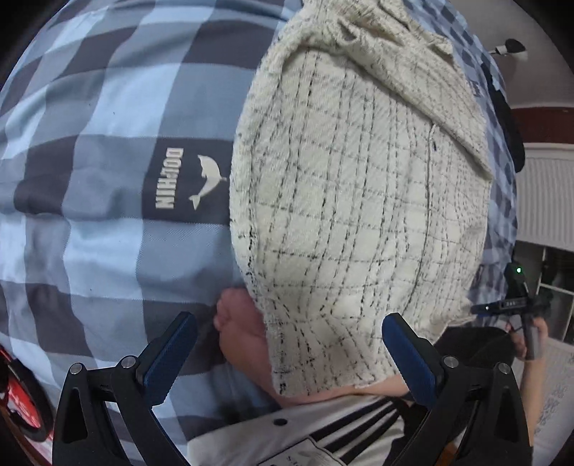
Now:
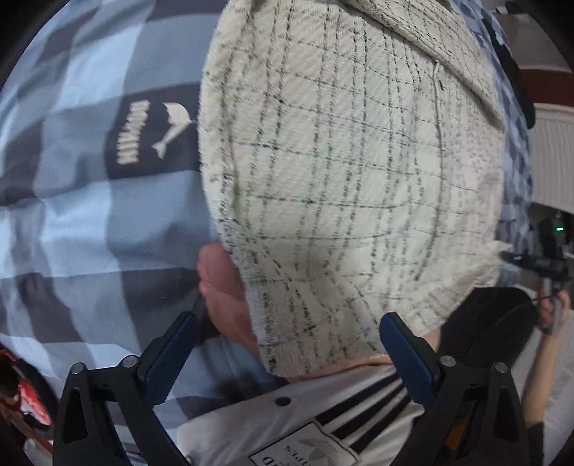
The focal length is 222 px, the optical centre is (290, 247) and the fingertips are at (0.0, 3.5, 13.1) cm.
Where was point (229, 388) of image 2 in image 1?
[228, 410]
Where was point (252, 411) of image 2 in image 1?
[254, 429]
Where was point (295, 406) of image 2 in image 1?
[291, 426]
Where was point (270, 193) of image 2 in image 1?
[283, 248]
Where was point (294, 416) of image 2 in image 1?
[291, 434]
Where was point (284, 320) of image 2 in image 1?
[294, 353]
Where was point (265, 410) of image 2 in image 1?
[265, 429]
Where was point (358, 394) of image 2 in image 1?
[345, 417]
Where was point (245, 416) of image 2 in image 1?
[249, 433]
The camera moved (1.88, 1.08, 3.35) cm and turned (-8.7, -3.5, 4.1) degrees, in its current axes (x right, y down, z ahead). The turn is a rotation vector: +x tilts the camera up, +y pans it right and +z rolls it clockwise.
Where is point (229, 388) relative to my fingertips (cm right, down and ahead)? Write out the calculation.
Match in image 1: (228, 410)
Lens distortion: significant, but it mostly cancels in the depth
Corrected for the turn = (228, 410) rotated by (8.7, 3.5, -4.1) degrees = (257, 364)
Shift in x = 257 − 229 = 28 px
Pixels from centre = 257 − 290 = -33 px
Depth = (focal length × move right − pixels from centre × move ahead) ÷ shift = (222 × 1.88 − (-33) × 3.35) ÷ 28 = (417.36 − (-110.55)) ÷ 28 = 527.91 ÷ 28 = 18.9 cm
Right of the camera ≈ -6.3 cm
Down from the camera ≈ 14.6 cm
Offset = (right, down, depth) − fingertips = (-6.3, 14.6, 18.9) − (0.0, 3.5, 13.1) = (-6.3, 11.1, 5.8) cm
Would the fingertips close on that exact spot? no
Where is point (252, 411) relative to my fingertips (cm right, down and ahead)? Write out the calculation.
Match in image 1: (254, 429)
Lens distortion: too large to triangulate
Estimated depth ≈ 14.2 cm
Right of the camera ≈ -3.1 cm
Down from the camera ≈ 13.3 cm
Offset = (right, down, depth) − fingertips = (-3.1, 13.3, 14.2) − (0.0, 3.5, 13.1) = (-3.1, 9.8, 1.1) cm
Would the fingertips close on that exact spot? no
